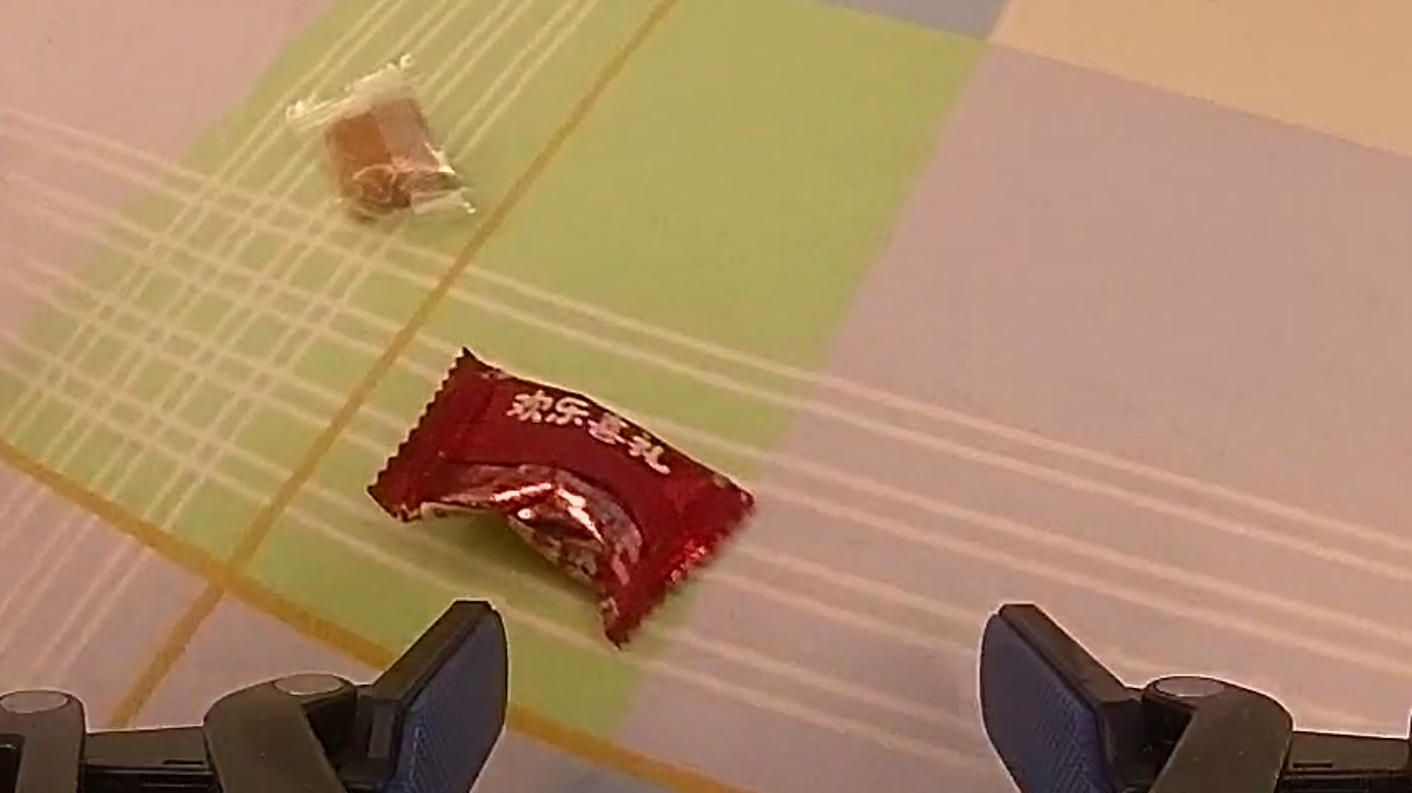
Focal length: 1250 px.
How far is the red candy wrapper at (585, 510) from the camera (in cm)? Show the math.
Real span ≈ 5.1 cm
Endpoints: (421, 415), (690, 571)
Span in the image = √((690 - 421)² + (571 - 415)²) = 311 px
Distance from the camera = focal length · real span / span in the image = 1250 · 5.1 / 311 = 20.5 cm
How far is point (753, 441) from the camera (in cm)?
21.1
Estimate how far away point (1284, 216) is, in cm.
23.9
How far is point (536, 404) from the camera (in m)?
0.20
